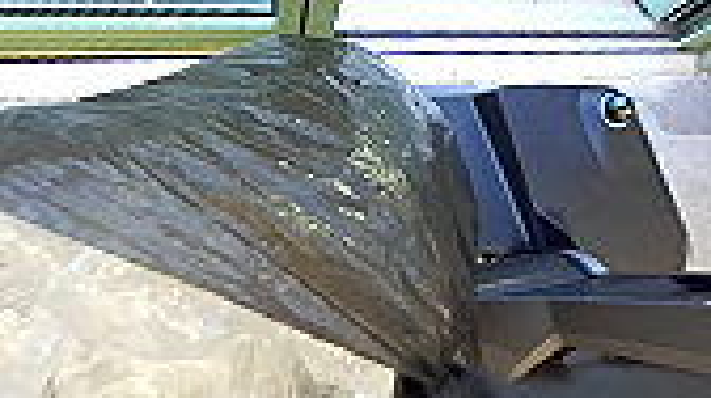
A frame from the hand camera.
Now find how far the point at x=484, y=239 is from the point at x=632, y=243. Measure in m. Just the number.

0.208

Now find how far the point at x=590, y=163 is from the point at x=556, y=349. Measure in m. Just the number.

0.384

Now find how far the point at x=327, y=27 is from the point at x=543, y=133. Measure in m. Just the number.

0.483

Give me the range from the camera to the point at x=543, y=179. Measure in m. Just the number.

0.527

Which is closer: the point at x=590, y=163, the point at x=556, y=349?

point at x=556, y=349

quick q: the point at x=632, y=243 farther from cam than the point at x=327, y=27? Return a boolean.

False

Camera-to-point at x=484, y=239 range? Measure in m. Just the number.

0.513

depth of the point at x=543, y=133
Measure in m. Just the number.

0.553

